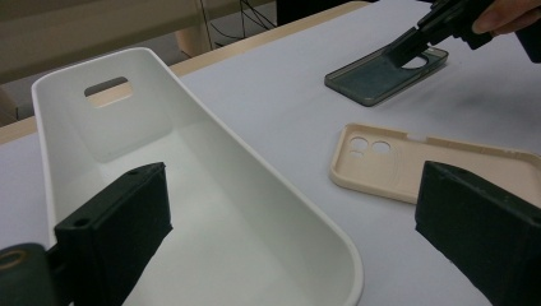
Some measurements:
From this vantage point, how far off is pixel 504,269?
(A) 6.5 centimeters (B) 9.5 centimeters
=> A
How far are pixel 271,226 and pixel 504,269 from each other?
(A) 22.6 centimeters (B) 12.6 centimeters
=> B
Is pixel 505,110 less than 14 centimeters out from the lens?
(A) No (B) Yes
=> A
